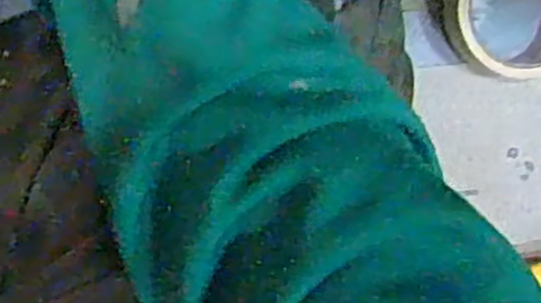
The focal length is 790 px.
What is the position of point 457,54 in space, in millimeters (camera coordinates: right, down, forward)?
(131, -69, 568)

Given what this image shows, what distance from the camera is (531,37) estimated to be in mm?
564

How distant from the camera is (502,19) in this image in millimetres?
566

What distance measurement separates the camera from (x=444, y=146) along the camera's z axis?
1.926ft

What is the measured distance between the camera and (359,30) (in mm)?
429

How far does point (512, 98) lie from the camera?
57.9 cm

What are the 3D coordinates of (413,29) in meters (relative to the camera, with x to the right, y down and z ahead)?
(0.101, -0.087, 0.565)

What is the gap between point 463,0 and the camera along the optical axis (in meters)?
0.535

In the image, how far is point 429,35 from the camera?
56.5 centimetres

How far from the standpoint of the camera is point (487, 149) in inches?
23.24

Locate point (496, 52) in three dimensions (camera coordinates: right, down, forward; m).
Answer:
(0.160, -0.071, 0.571)

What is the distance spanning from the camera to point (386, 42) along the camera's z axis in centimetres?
44.6
